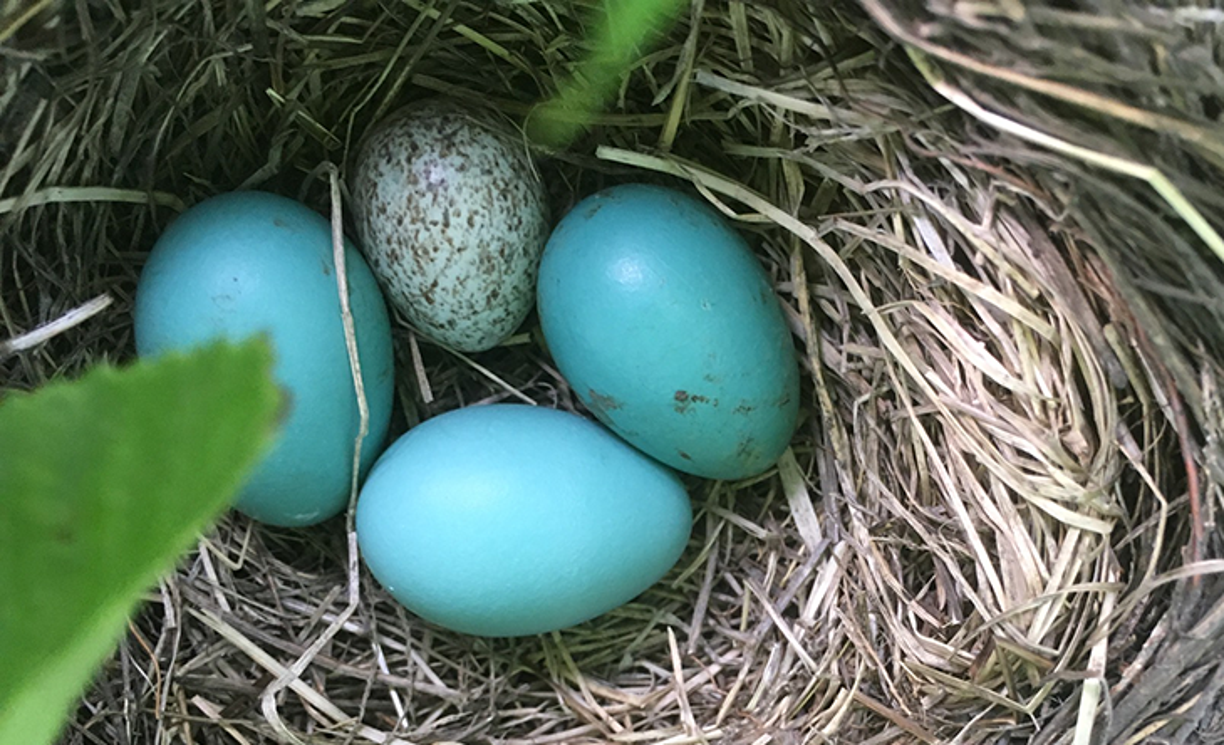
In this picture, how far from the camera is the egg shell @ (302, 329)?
About 0.113 meters.

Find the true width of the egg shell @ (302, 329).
About 0.020 meters.

